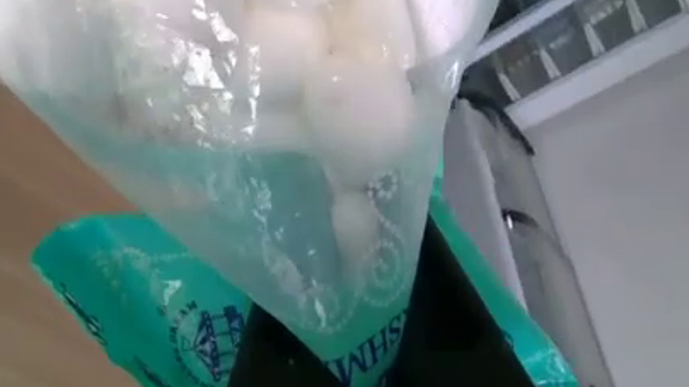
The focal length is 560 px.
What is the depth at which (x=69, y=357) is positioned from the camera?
60.6cm

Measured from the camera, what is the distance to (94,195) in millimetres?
743

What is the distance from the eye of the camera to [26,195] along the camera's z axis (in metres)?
0.652

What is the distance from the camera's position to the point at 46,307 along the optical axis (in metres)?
0.610

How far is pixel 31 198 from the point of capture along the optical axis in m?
0.656

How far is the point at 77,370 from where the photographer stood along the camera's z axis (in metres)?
0.608

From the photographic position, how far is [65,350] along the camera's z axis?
60.8 cm

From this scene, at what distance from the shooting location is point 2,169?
0.638 meters
